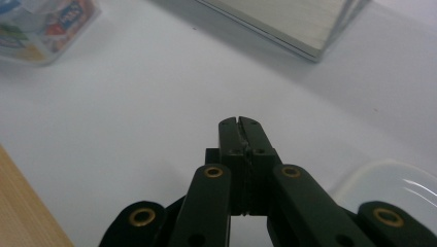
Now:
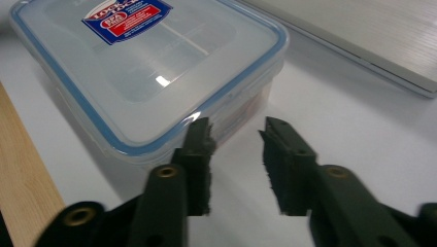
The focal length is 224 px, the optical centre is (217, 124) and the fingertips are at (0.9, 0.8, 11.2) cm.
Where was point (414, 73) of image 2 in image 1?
[303, 43]
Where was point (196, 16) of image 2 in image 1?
out of view
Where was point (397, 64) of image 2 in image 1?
[291, 36]
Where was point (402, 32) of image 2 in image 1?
[298, 13]
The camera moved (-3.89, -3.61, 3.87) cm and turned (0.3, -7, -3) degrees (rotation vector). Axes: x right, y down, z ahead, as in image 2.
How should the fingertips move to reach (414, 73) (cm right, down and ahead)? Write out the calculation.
Match in image 1: (303, 43)
Lens distortion: small
With the camera's turn undone = (303, 43) rotated by (-0.3, 7, 3) degrees = (340, 45)
Shift in x = 340 − 414 = -74 px
Pixels from centre = 340 − 217 = 123 px
Depth = (focal length × move right − pixels from centre × move ahead) / shift = (224 × (-3.89) − 123 × 3.87) / (-74) = (-871.36 − 476.01) / (-74) = -1347.37 / (-74) = 18.2 cm
Right of the camera ≈ 16.2 cm
Down from the camera ≈ -4.1 cm
From the fingertips = (right, down, depth) − fingertips = (16.2, -4.1, 18.2) − (0.9, 0.8, 11.2) = (15.3, -4.9, 7.0) cm
Between the fingers? no
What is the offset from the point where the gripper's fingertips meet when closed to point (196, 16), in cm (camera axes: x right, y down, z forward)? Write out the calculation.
Match in image 1: out of view, so can't triangulate
Depth ≈ 15.4 cm
Right of the camera = (x − centre x) × depth / focal length = (196 − 217) × 15.4 / 224 = -1.4 cm
Down from the camera = (y − centre y) × depth / focal length = (16 − 124) × 15.4 / 224 = -7.4 cm
From the fingertips = (right, down, depth) − fingertips = (-1.4, -7.4, 15.4) − (0.9, 0.8, 11.2) = (-2.3, -8.2, 4.2) cm
Between the fingers? no
